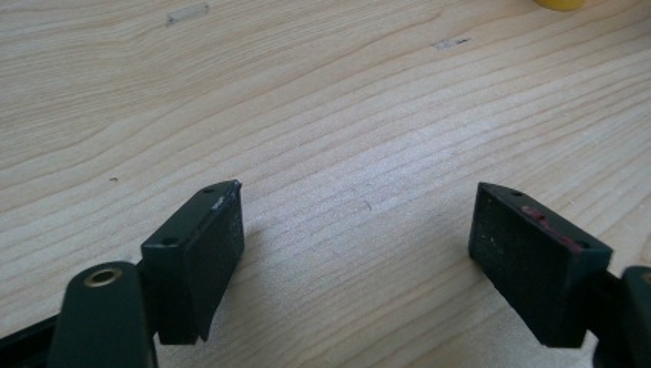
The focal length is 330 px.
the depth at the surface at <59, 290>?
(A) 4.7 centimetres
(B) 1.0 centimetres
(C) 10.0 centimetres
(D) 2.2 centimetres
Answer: (C) 10.0 centimetres
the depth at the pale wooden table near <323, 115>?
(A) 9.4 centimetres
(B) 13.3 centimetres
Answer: (B) 13.3 centimetres
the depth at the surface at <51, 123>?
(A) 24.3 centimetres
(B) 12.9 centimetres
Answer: (B) 12.9 centimetres
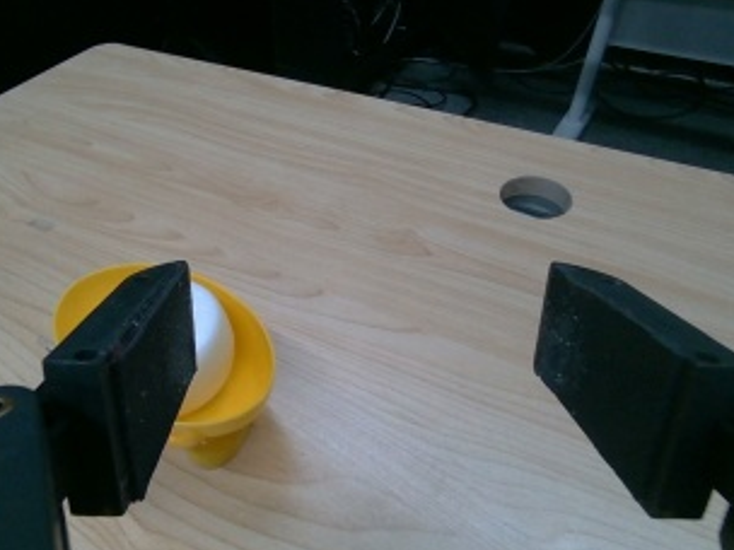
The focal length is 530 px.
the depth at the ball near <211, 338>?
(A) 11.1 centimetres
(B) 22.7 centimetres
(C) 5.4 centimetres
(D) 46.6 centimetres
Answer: (B) 22.7 centimetres
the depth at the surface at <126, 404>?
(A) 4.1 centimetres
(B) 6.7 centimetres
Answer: (B) 6.7 centimetres
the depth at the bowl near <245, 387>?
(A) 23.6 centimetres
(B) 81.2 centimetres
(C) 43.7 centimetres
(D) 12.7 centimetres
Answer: (A) 23.6 centimetres
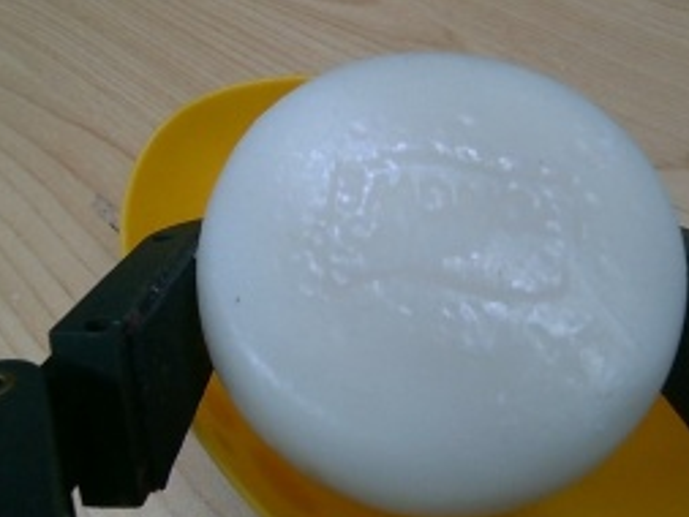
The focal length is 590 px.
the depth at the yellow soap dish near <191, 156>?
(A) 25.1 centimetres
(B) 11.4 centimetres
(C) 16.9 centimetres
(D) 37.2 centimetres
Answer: (B) 11.4 centimetres
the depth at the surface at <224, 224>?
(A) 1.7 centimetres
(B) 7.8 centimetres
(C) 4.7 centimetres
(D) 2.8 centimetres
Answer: (B) 7.8 centimetres
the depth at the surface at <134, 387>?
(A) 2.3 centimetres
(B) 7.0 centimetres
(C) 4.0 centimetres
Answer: (B) 7.0 centimetres
